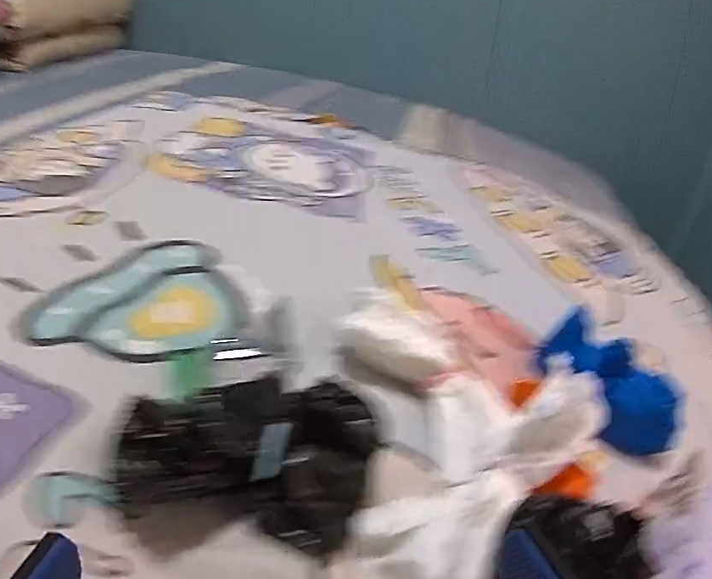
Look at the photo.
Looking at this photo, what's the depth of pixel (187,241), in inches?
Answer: Estimated at 16.4 inches.
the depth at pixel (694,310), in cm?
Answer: Approximately 58.2 centimeters.
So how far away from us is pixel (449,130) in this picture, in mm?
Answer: 1338 millimeters, roughly.
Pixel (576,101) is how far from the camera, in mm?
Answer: Roughly 1490 millimeters from the viewpoint.
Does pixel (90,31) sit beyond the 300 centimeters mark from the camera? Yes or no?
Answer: no
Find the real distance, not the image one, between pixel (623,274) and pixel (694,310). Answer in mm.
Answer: Roughly 123 millimeters.
